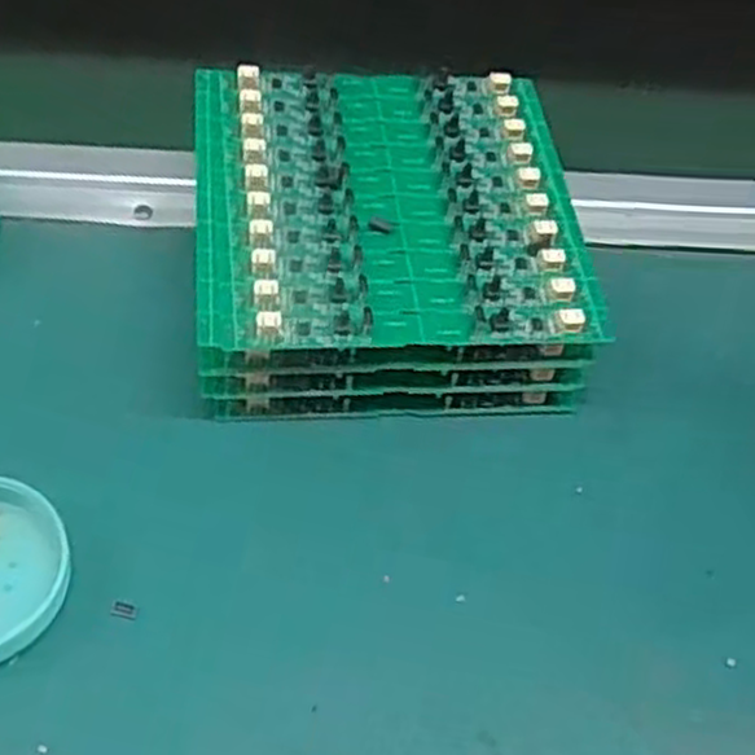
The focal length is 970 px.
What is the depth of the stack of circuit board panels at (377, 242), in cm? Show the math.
Edge pixels: (195, 310), (607, 310)
Actual span ~ 16.1 cm
Apparent span = 607 - 195 = 412 px
Distance = focal length * actual span / apparent span = 970 * 16.1 / 412 = 37.9 cm
